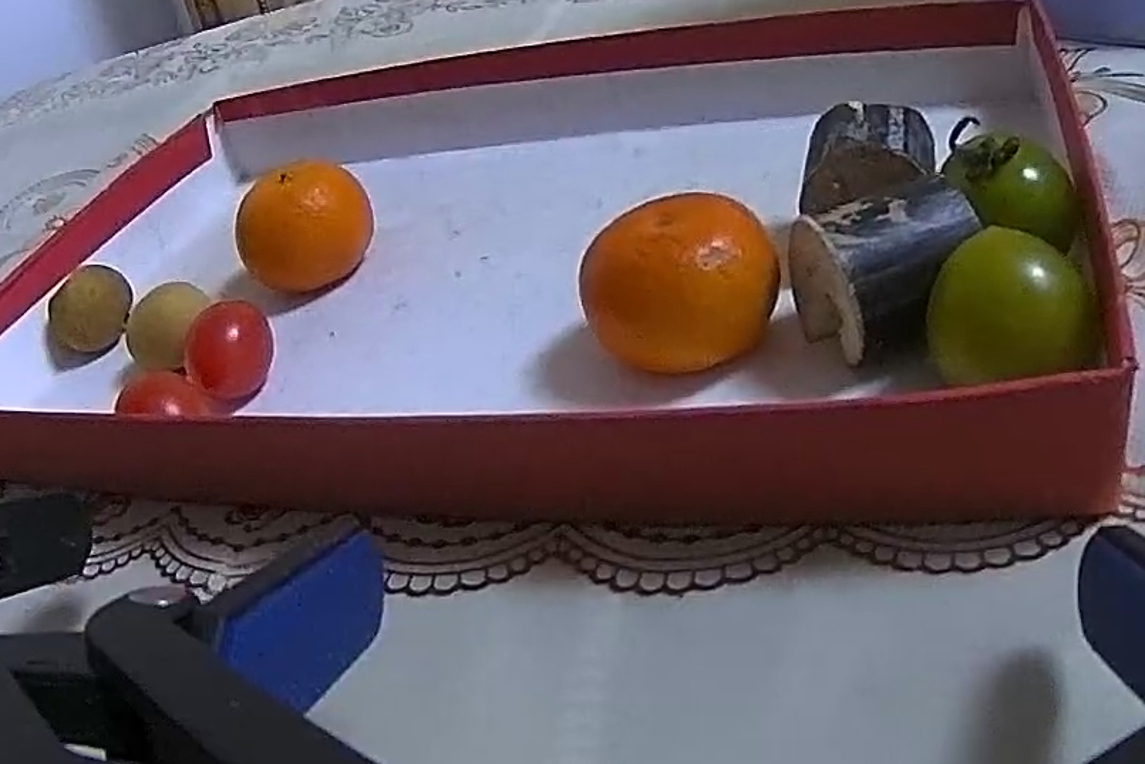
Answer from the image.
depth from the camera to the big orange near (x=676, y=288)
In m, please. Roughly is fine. 0.22 meters from the camera.
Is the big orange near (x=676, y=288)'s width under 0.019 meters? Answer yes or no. no
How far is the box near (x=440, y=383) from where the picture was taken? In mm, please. It's 253 millimeters away.
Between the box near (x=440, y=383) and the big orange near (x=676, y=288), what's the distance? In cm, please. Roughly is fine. Somewhere around 7 centimeters.
